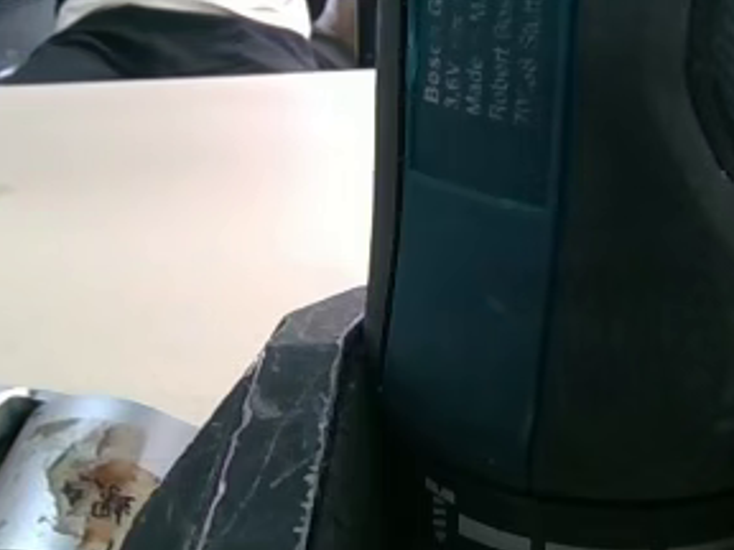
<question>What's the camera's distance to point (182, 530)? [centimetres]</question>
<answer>6.6 centimetres</answer>
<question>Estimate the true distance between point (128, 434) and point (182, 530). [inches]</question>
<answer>7.0 inches</answer>
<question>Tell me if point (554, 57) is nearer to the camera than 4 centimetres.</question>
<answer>No</answer>
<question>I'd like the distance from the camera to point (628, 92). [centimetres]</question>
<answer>6.1 centimetres</answer>
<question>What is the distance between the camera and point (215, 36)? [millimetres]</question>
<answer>1337 millimetres</answer>
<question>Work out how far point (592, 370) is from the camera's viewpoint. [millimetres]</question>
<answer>68 millimetres</answer>
